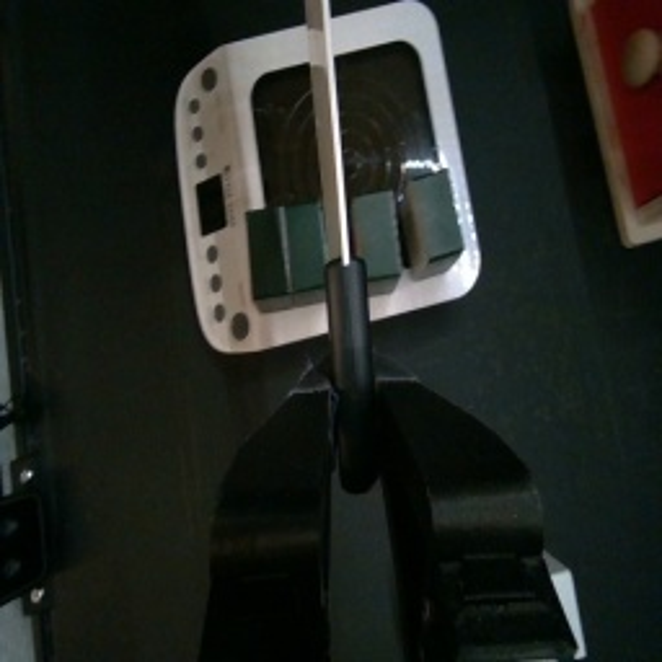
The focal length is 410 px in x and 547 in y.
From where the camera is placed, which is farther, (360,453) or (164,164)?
(164,164)

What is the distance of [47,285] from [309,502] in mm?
288

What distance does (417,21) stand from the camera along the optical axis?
0.26 meters

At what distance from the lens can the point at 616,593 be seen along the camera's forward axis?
25.6 cm

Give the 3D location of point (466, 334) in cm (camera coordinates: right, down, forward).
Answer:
(9.0, 0.3, 27.4)

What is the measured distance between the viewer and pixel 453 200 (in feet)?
0.70

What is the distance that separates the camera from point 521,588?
0.227 ft

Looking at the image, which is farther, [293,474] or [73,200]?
[73,200]

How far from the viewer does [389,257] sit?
0.698ft

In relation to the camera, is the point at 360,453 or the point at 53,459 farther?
the point at 53,459

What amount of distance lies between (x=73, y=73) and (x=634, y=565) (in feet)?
1.53

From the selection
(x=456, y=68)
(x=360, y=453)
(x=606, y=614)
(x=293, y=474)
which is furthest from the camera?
(x=456, y=68)

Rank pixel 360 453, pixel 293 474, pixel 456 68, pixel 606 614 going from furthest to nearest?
pixel 456 68 > pixel 606 614 > pixel 360 453 > pixel 293 474

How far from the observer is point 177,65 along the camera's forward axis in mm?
299

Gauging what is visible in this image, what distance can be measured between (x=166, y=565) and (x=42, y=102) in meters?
0.26

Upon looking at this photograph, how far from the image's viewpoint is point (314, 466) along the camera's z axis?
8.1 centimetres

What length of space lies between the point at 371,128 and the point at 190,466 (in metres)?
0.20

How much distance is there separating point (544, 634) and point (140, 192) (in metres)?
0.30

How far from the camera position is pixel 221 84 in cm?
26.2

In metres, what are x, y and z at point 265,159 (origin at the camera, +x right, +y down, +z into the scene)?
(-0.044, -0.082, 0.260)

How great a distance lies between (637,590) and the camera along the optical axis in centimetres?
25.6

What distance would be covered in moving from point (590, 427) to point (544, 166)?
0.14 meters

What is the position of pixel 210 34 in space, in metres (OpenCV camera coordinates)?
(-0.092, -0.165, 0.301)
